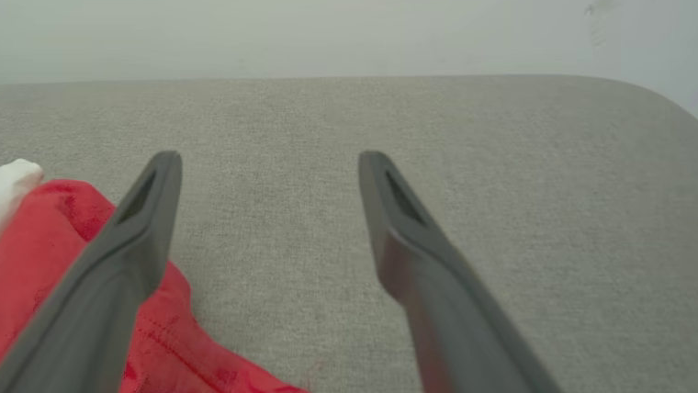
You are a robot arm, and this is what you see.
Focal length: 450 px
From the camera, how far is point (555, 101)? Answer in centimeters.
44.5 cm from the camera.
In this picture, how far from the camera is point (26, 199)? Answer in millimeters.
Around 192 mm.
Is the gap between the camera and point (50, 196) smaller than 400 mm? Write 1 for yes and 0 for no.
1
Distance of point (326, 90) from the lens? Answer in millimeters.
Depth: 447 mm.
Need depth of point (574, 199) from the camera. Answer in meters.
The camera is 0.339 m from point (574, 199).
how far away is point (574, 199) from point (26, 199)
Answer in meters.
About 0.340 m.
